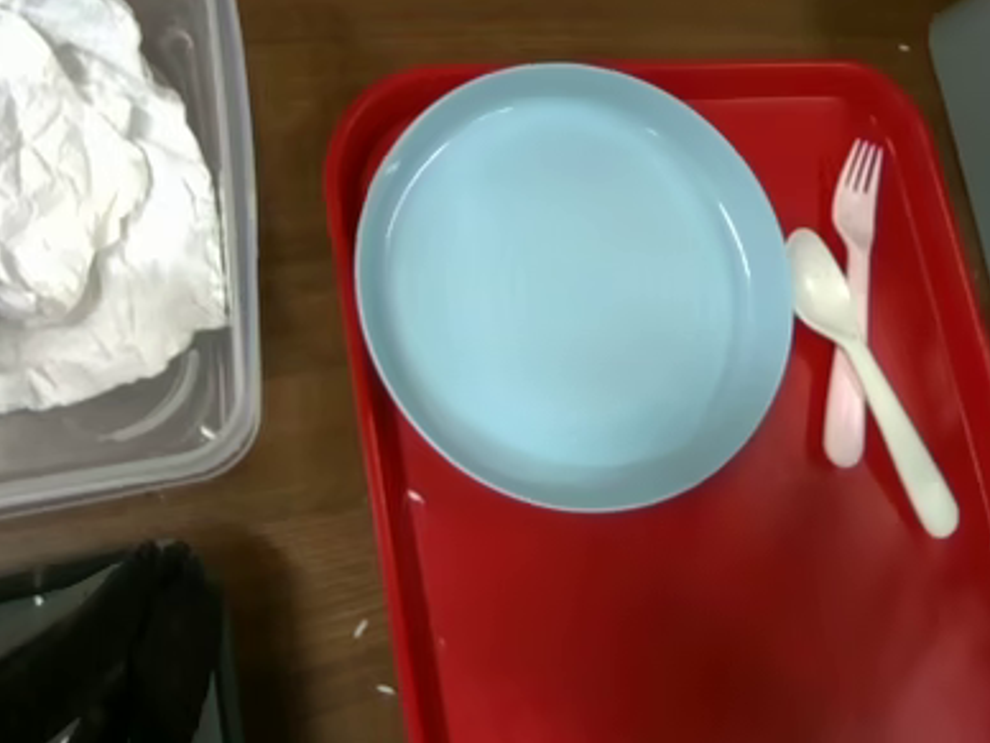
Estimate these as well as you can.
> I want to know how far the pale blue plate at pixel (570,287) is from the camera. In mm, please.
around 350 millimetres
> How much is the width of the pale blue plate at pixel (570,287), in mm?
around 185 millimetres
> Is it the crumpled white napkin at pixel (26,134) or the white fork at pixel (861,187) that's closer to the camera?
the crumpled white napkin
